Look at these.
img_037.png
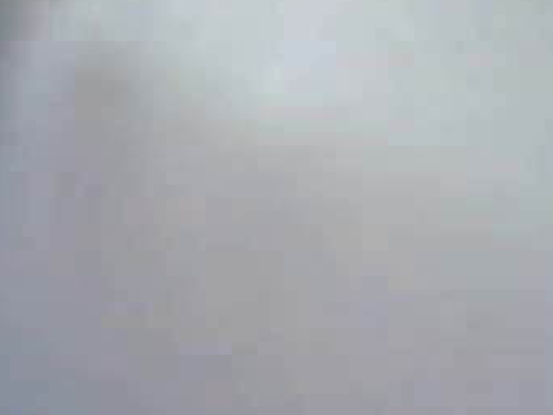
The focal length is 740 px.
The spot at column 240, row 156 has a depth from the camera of 15.2 cm.
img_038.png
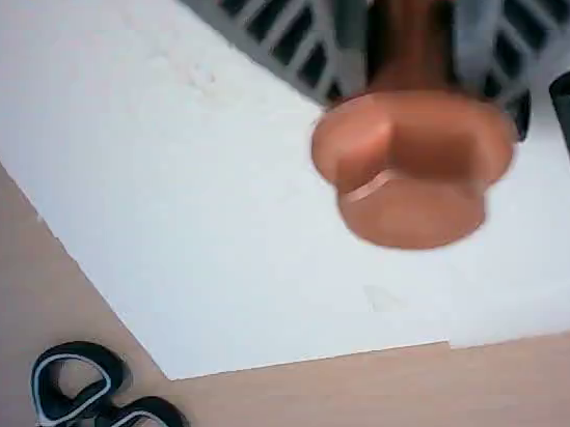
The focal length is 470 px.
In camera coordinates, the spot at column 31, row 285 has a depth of 23.4 cm.
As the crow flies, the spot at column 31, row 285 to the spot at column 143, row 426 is 8.9 cm.
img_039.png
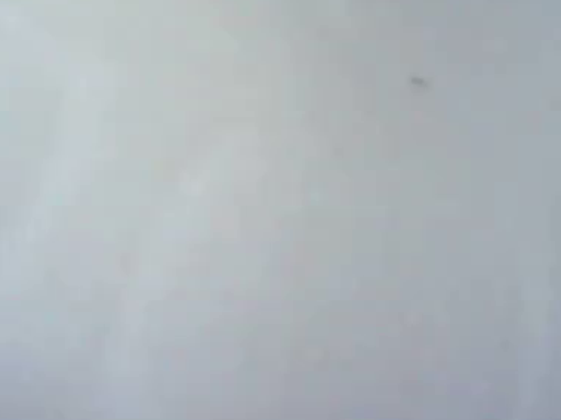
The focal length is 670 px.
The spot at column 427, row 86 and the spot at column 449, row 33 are 1.7 cm apart.
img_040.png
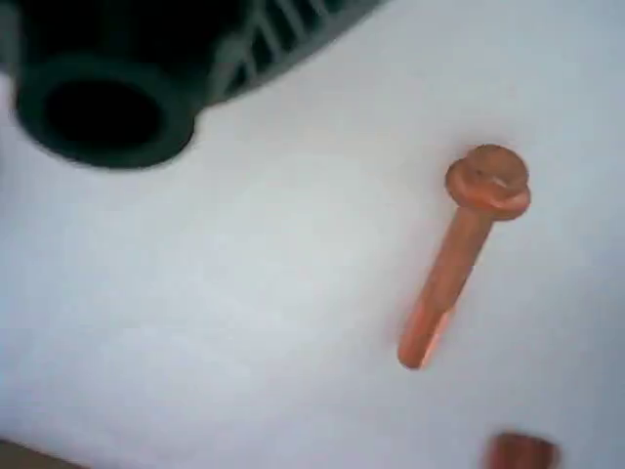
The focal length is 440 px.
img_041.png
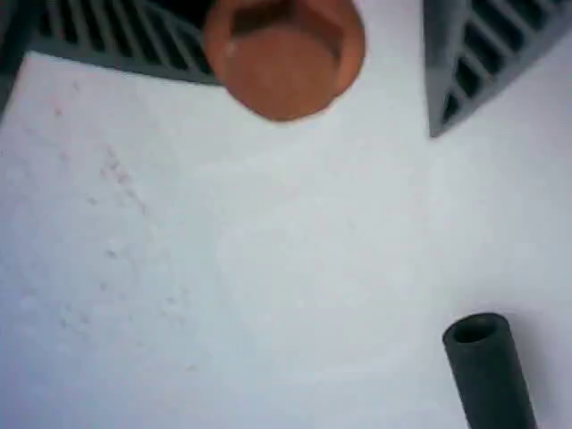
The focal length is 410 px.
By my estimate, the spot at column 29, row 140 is 18.8 cm from the camera.
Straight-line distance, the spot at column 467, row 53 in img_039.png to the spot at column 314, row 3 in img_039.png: 4.7 cm.
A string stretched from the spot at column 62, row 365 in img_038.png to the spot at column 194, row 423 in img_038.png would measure 7.1 cm.
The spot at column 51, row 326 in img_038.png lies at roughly 23.1 cm from the camera.
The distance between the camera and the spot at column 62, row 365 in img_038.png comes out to 22.5 cm.
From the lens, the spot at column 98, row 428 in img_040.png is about 17.6 cm away.
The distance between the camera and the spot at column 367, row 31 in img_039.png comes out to 19.6 cm.
